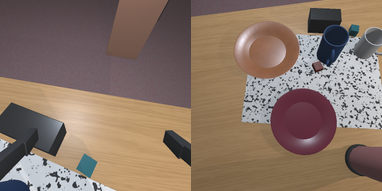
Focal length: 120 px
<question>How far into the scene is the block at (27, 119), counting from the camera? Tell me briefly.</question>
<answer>Looks like 0.20m.</answer>
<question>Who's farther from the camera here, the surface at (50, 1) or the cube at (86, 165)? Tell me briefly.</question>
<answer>The surface at (50, 1), I'd say.</answer>
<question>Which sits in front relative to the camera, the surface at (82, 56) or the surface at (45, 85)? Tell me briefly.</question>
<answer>It's the surface at (45, 85).</answer>
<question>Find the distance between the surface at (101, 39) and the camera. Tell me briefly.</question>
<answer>Close to 1.63m.</answer>
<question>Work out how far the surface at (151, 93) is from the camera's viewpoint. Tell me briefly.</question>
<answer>That's 1.22m.</answer>
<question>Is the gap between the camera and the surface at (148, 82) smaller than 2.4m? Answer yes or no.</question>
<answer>Yes.</answer>
